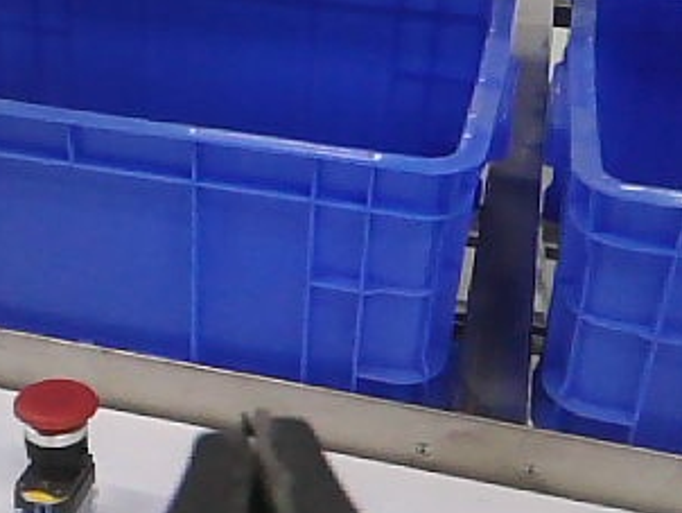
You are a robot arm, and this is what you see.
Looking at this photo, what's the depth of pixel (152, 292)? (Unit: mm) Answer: 620
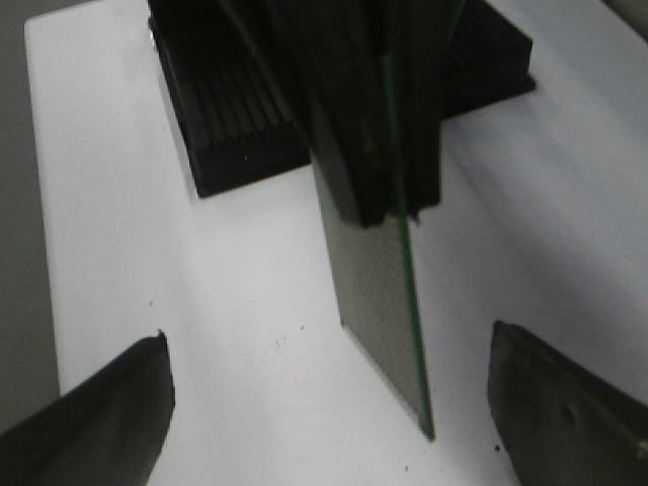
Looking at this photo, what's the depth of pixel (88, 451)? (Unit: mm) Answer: 80
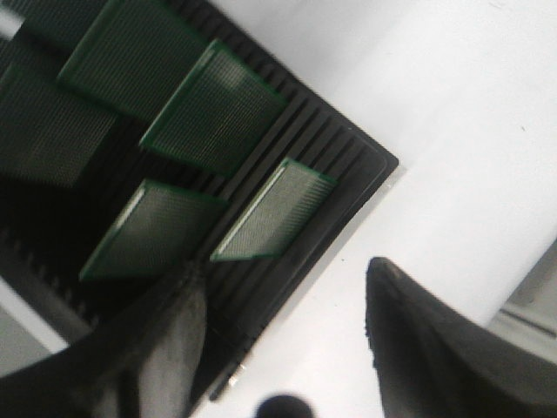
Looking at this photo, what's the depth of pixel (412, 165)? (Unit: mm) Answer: 286
